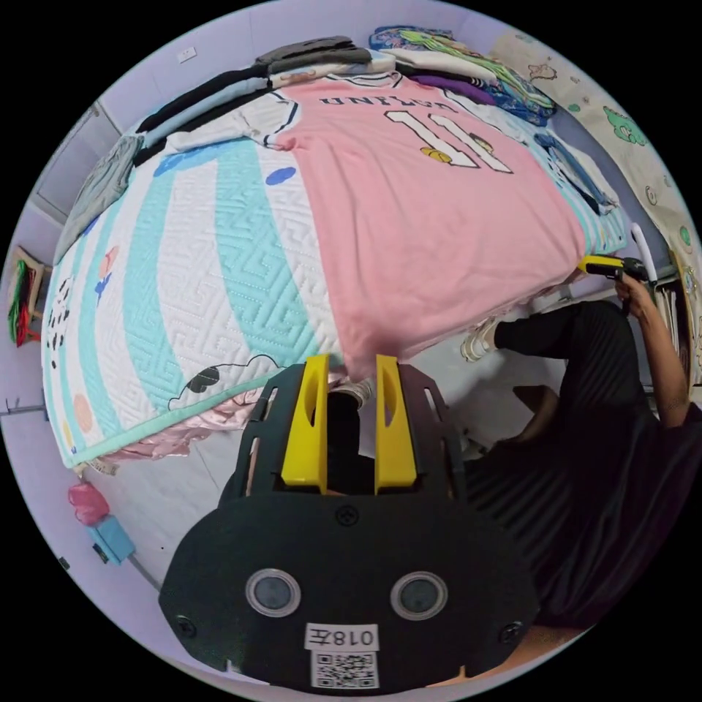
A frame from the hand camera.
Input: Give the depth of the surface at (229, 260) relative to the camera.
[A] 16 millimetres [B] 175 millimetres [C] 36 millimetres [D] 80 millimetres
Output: B
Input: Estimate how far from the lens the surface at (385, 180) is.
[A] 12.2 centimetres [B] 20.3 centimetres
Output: B
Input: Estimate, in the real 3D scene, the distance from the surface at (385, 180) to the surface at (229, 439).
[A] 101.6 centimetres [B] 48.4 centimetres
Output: A
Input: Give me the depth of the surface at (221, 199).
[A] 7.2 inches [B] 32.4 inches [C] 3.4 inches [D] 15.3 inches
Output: A
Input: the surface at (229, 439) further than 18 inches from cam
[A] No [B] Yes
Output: B
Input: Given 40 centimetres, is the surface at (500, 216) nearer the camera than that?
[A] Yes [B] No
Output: A
